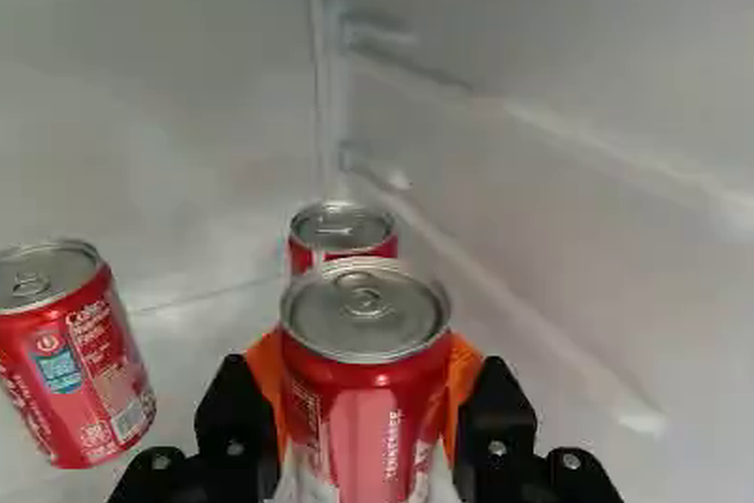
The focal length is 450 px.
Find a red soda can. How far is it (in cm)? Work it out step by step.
Pixel: (328, 232)
Edge pixels: (289, 241), (395, 223)
Span in the image = √((395 - 289)² + (241 - 223)²) = 108 px
Physical span ≈ 5.5 cm
Depth = focal length · physical span / span in the image = 450 · 5.5 / 108 = 22.9 cm
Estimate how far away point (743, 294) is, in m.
0.13
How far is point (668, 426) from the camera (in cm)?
16.0
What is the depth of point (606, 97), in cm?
15.2
